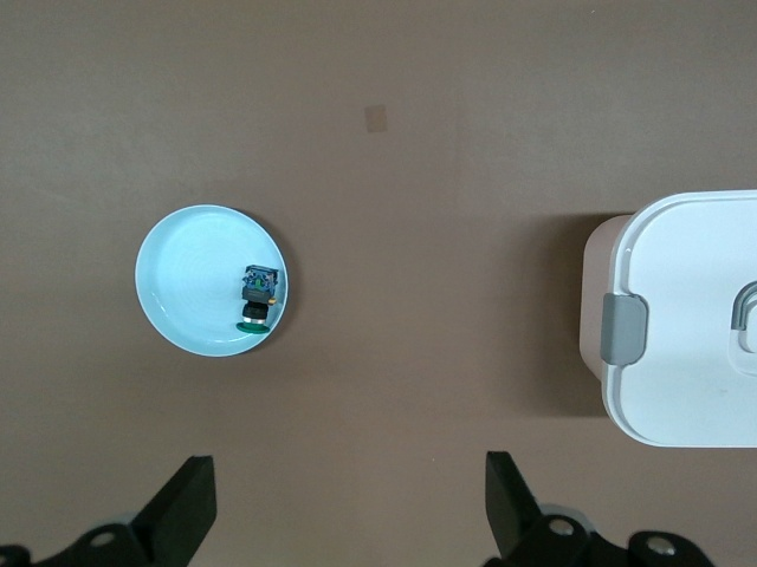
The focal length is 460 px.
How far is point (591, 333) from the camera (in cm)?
47.7
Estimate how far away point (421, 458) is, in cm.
60.0
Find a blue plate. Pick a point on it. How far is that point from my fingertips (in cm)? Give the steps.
Where the fingertips would meet: at (353, 461), depth ~ 16.4 cm
Blue plate: at (188, 272), depth ~ 56.4 cm
Forward = object depth - fingertip depth = 56.4 - 16.4 = 40.0 cm
Right of the fingertips ~ -22.9 cm
Down from the fingertips ~ -8.2 cm
Total distance = sqrt(forward**2 + right**2 + down**2) = sqrt(40.0**2 + (-22.9)**2 + (-8.2)**2) = 46.8 cm
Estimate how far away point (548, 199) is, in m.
0.536
